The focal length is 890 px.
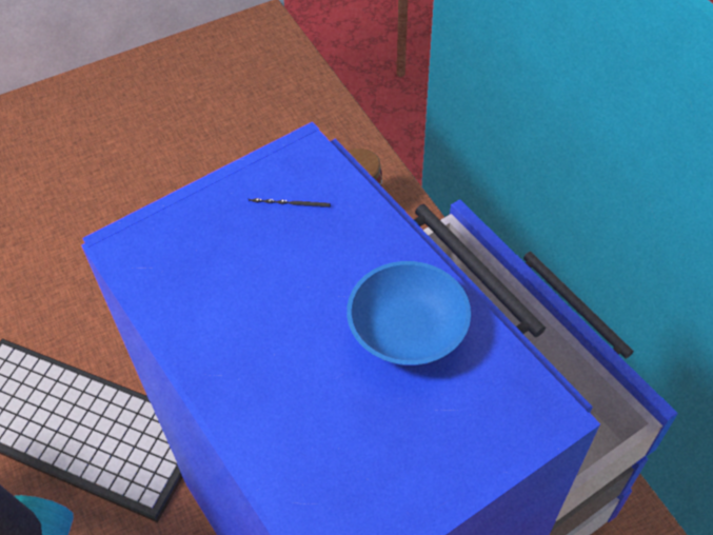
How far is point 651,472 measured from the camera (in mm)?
1697

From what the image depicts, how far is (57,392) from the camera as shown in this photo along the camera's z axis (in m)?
1.067

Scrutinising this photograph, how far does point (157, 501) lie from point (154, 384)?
0.335 m

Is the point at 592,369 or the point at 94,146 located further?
the point at 94,146

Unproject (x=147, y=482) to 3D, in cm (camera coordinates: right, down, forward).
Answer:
(-23.5, 24.3, 99.8)

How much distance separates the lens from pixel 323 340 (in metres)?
0.596

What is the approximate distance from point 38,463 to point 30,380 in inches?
4.39

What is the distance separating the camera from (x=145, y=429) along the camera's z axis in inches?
40.93

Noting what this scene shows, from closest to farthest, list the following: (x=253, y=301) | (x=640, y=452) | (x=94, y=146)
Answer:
(x=253, y=301) < (x=640, y=452) < (x=94, y=146)

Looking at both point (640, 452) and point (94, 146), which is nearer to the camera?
point (640, 452)

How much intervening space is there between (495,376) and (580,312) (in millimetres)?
322

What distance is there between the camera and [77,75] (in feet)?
4.666

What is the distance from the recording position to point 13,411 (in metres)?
1.053

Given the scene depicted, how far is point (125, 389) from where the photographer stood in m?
1.071

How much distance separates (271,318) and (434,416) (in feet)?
0.427

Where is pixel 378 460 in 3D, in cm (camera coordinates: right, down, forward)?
(1.3, 11.8, 54.5)

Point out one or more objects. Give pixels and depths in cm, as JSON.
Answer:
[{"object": "keyboard", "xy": [68, 428], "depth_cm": 103.9}, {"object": "bowl", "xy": [409, 313], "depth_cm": 60.3}]

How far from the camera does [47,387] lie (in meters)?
1.071
